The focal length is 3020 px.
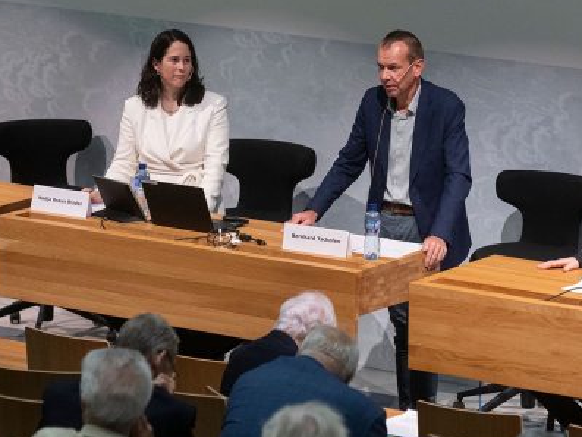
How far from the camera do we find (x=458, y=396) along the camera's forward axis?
43.2 ft

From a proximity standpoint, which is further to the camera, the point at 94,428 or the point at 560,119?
the point at 560,119

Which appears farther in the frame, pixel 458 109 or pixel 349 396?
pixel 458 109

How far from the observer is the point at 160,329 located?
8513 mm

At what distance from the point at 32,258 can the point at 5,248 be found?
0.17 m

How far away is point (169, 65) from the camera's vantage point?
1321 cm

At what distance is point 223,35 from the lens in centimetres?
1600

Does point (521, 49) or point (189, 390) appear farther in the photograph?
point (521, 49)

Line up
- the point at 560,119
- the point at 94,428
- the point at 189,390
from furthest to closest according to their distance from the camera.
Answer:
the point at 560,119 > the point at 189,390 > the point at 94,428

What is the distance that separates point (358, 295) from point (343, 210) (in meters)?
4.21

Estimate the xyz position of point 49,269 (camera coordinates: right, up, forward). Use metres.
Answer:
(-1.01, -0.21, 12.64)

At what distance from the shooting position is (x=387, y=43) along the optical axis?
488 inches

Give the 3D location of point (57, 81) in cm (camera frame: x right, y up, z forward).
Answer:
(-132, 78, 1714)

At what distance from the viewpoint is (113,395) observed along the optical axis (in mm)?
6916

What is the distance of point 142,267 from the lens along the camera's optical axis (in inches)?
480

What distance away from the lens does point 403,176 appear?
1288cm

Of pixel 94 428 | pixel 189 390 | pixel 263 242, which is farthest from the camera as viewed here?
pixel 263 242

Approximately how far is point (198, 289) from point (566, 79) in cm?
307

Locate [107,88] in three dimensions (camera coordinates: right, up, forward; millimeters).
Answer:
(-1021, 723, 16840)

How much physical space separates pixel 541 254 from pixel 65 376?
16.7 feet

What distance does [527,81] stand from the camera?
1455 centimetres

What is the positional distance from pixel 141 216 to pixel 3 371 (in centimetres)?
349

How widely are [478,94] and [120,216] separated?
260 centimetres
